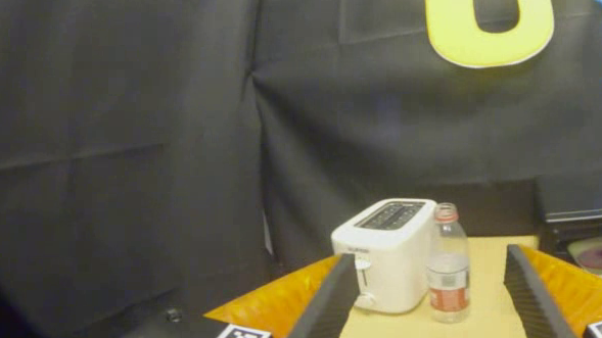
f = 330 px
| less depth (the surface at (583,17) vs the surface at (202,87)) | The surface at (583,17) |
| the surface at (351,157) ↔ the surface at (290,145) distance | 234 millimeters |
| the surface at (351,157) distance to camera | 990 millimeters |
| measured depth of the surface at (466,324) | 434 millimeters |
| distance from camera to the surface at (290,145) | 1120 millimeters |
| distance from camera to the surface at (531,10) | 552 millimeters |
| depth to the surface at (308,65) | 999 millimeters |
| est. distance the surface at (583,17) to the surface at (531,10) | 140 millimeters |
